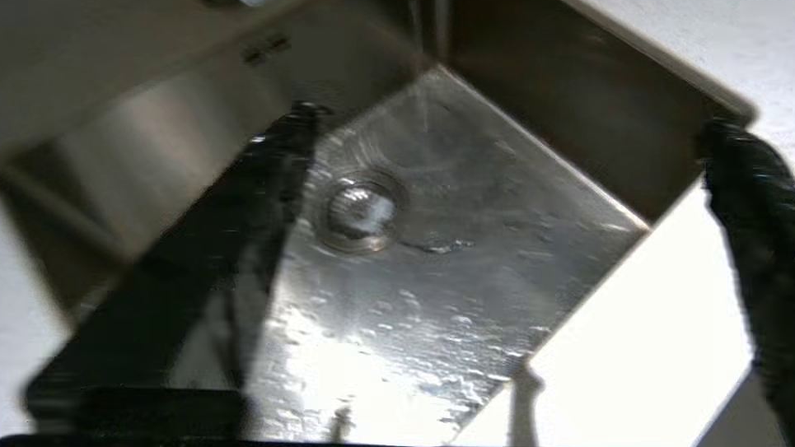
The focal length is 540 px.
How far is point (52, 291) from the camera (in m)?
0.359
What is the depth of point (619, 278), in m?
0.361
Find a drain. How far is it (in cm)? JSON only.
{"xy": [363, 201], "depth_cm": 64.0}
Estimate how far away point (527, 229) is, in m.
0.628
